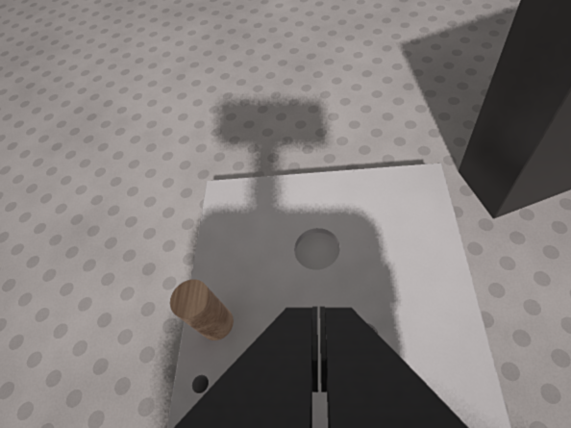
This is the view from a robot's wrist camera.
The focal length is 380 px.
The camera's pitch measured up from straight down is 32 deg.
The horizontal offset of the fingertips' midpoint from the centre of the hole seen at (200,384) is 5 centimetres.
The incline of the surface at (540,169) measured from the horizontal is 90 deg.
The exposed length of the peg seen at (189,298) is 3 centimetres.
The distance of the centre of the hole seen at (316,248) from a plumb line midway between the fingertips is 5 centimetres.
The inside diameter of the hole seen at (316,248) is 2 centimetres.
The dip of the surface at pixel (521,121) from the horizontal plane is 90 deg.
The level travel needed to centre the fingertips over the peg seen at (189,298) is 5 centimetres.
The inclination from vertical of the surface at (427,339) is 90 deg.
